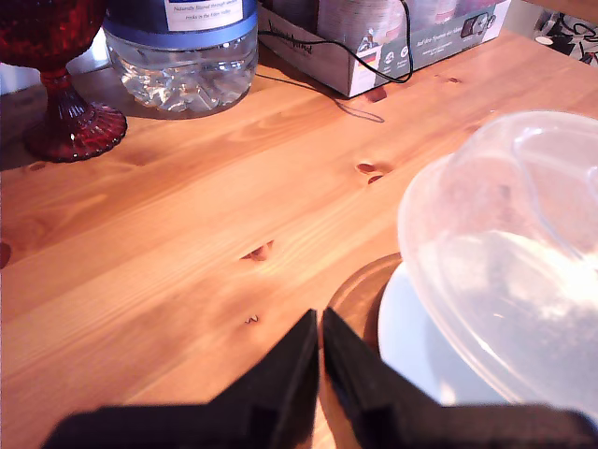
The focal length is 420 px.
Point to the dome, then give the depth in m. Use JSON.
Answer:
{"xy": [508, 271], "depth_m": 0.244}

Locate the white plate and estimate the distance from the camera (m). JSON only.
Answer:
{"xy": [411, 348], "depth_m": 0.268}

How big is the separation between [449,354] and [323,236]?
0.430ft

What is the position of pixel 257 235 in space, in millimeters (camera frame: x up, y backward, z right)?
(-2, -341, -42)

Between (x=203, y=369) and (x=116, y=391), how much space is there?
50 millimetres

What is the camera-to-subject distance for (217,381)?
259mm

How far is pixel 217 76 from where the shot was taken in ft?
1.398

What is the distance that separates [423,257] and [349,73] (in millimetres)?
308

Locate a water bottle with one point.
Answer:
[182,57]

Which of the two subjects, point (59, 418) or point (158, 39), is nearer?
point (59, 418)

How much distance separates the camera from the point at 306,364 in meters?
0.099

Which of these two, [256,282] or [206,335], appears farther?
[256,282]

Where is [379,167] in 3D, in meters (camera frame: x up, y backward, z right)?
(0.063, -0.410, 0.068)

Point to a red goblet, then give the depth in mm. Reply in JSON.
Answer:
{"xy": [61, 85], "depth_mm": 368}

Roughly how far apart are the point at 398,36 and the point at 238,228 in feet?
0.981

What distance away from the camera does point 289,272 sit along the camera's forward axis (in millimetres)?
318

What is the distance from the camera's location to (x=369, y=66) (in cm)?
47.1

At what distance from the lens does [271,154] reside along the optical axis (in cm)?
41.3

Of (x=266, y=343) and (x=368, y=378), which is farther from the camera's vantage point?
(x=266, y=343)

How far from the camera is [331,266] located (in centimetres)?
32.5

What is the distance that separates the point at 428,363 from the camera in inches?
10.44
